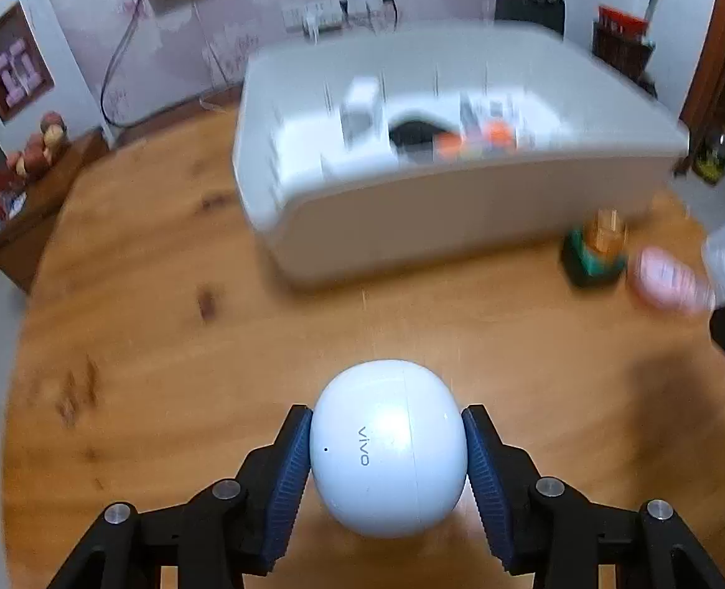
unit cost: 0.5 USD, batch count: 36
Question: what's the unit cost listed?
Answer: 0.5 USD

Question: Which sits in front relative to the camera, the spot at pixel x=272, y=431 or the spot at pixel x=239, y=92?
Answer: the spot at pixel x=272, y=431

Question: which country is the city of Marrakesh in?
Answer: Marrakesh is in Morocco.

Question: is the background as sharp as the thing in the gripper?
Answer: No, the background is noticeably blurrier than the gripped item.

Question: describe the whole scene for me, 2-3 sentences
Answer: A black two-fingered gripper holds a rounded white case marked vivo above a wooden tabletop. Behind it is a big white open container with a few small items inside, and a green and gold object and a pink object sit to the right. A wall with cables and a few other things are visible in the background.

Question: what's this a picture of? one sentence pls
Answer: A gripper holding a small white vivo case over a wooden table, with a large white tub behind it.

